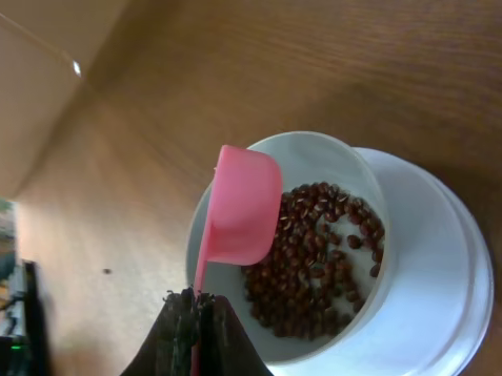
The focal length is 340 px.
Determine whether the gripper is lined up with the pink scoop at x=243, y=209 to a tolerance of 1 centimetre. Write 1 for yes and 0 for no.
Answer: 0
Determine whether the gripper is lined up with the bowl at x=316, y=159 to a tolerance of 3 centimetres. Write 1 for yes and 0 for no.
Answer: 0
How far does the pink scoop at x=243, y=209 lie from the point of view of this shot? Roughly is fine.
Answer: about 11 centimetres
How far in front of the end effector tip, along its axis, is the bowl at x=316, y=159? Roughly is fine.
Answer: about 11 centimetres
